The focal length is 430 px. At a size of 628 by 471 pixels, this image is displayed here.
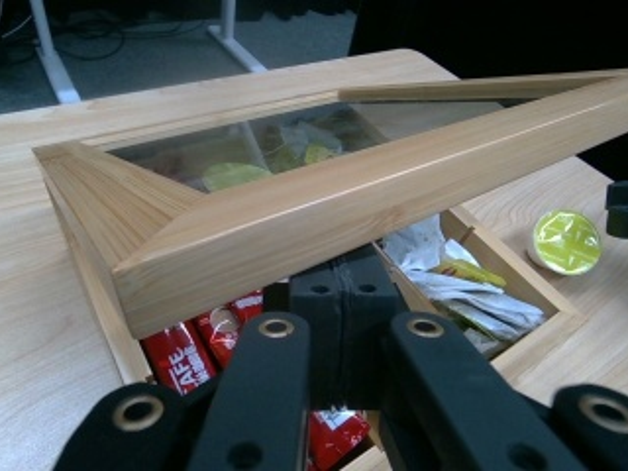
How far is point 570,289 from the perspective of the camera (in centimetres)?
36.8

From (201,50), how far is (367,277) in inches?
79.69

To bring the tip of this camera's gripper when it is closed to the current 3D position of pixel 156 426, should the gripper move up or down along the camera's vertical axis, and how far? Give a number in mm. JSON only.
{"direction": "down", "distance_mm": 17}

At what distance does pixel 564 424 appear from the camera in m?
0.057

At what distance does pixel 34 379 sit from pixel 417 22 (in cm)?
121.0

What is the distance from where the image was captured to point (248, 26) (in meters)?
2.114

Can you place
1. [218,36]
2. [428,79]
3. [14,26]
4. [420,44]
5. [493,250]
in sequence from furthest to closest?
1. [218,36]
2. [14,26]
3. [420,44]
4. [428,79]
5. [493,250]

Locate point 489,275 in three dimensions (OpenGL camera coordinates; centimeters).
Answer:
(10.1, -2.3, -25.4)

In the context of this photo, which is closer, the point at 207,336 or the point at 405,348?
the point at 405,348

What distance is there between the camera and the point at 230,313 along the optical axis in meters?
0.194

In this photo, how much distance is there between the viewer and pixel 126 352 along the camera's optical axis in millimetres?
175

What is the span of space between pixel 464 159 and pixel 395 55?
56.2 cm

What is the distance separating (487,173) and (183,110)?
368 mm

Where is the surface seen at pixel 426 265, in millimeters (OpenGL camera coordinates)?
(64, -18, -251)

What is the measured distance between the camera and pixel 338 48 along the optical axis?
2146 millimetres

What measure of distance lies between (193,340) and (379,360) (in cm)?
12.3

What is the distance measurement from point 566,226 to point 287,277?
13.52 inches

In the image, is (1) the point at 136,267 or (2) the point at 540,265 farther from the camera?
(2) the point at 540,265

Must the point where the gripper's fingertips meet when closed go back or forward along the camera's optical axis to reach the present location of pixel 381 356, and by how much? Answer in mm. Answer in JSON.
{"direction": "back", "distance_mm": 34}

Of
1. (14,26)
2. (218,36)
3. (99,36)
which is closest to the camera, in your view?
(14,26)

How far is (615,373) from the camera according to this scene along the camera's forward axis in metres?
0.320

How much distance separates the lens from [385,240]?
264 millimetres

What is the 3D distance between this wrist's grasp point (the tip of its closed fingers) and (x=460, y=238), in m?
0.190

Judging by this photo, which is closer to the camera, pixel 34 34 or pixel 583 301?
pixel 583 301

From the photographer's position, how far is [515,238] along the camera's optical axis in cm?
39.7

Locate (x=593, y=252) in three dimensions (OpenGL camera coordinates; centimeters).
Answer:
(22.3, -1.3, -35.6)

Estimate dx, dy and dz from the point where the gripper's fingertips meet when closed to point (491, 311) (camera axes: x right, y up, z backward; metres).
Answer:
(0.094, -0.033, -0.122)
